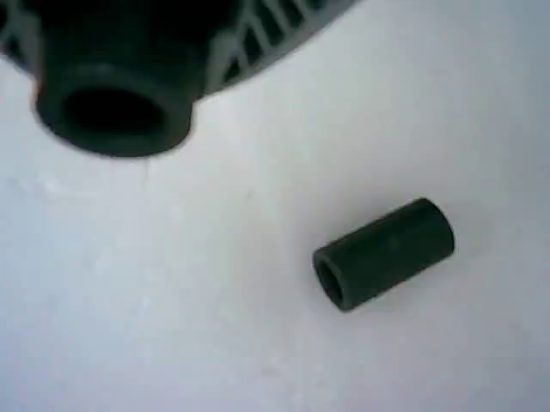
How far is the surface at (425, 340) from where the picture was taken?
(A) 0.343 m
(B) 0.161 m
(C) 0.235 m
C
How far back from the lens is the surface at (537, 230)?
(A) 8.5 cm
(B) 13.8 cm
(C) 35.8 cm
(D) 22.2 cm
D
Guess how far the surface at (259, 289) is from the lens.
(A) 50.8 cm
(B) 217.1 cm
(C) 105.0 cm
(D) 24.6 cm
D
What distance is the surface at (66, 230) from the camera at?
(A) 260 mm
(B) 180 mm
A
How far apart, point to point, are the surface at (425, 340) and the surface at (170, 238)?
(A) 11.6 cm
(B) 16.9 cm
B
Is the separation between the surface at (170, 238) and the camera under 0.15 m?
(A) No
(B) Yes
A
